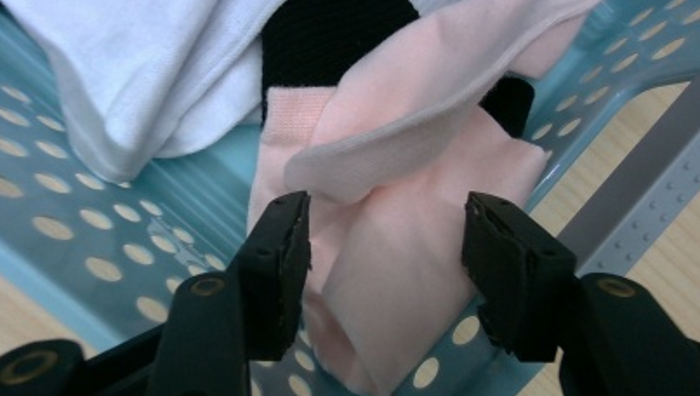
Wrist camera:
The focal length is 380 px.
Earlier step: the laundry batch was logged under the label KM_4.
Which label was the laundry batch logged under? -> The laundry batch was logged under the label KM_4.
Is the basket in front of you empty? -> No, it holds fabric items.
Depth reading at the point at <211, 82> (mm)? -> 138 mm
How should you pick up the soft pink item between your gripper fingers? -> Pinch a fold of the fabric gently and lift it slowly so it doesn't drag other items along.
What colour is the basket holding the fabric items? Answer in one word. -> Blue
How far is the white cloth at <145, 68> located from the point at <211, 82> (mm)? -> 22 mm
